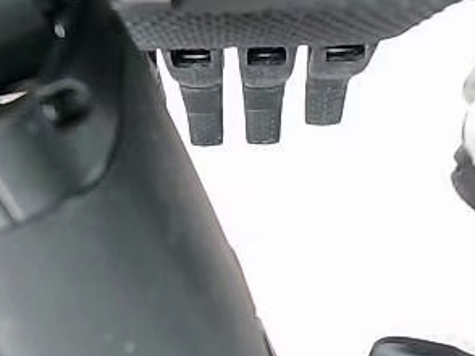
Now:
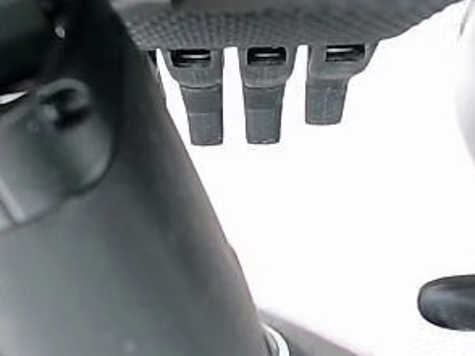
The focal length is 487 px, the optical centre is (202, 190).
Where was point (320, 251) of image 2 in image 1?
[284, 288]
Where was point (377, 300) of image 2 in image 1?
[331, 349]
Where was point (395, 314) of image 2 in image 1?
out of view
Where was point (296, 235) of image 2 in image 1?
[263, 266]
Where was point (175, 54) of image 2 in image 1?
on the gripper
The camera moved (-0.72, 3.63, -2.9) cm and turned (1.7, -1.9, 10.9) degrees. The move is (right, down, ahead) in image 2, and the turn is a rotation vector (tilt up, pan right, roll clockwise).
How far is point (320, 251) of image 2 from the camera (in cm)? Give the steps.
Match in image 1: (284, 288)
Lens distortion: small
Corrected for the turn = (284, 288) rotated by (-1.7, 1.9, -10.9) degrees = (320, 285)
Disparity in y = 285 - 251 = 34 px
Pixels from centre = 285 - 190 = 95 px
Depth = (focal length * move down - pixels from centre * move ahead) / disparity = (487 * 3.63 - 95 * (-2.9)) / 34 = (1767.81 - (-275.5)) / 34 = 2043.31 / 34 = 60.1 cm
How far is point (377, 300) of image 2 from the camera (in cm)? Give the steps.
Match in image 1: (331, 349)
Lens distortion: small
Corrected for the turn = (331, 349) rotated by (-1.7, 1.9, -10.9) degrees = (379, 337)
Disparity in y = 337 - 300 = 37 px
Pixels from centre = 337 - 190 = 147 px
Depth = (focal length * move down - pixels from centre * move ahead) / disparity = (487 * 3.63 - 147 * (-2.9)) / 37 = (1767.81 - (-426.3)) / 37 = 2194.11 / 37 = 59.3 cm
